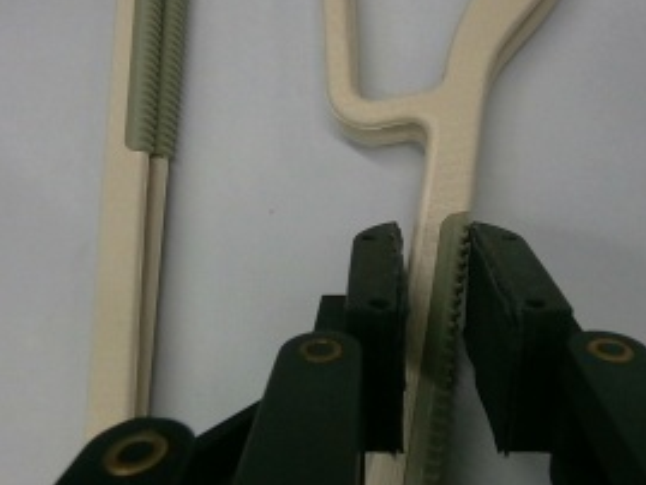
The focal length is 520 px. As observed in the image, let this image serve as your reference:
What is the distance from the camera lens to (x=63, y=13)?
17.0 centimetres

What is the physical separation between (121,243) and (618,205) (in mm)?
117

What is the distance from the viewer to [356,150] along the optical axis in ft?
0.412

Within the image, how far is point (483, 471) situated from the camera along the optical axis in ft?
0.326

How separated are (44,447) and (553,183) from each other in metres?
0.135

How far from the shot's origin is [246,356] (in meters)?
0.123

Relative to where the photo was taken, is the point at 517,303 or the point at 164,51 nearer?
the point at 517,303

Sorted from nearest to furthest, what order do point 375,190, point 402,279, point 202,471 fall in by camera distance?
point 202,471 < point 402,279 < point 375,190

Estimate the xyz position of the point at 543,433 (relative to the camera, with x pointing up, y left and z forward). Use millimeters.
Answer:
(-27, -32, 72)

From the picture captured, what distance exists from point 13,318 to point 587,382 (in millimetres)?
143

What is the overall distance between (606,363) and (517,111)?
7.0 centimetres

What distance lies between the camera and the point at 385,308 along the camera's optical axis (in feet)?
0.239

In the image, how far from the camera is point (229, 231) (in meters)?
0.132

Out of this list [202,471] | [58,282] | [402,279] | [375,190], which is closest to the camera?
[202,471]

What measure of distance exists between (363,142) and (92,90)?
8.5 centimetres

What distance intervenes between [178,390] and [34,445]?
0.040m

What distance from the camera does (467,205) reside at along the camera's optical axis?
109mm

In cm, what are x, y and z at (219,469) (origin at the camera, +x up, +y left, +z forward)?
(-2.7, 1.2, 6.5)

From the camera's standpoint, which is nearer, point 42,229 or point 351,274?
point 351,274

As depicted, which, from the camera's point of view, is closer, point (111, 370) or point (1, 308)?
point (111, 370)

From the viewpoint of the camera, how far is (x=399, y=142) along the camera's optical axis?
122mm

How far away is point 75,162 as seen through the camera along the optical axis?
15.4 centimetres

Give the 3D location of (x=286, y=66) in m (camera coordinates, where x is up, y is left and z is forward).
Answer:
(0.046, 0.009, 0.138)
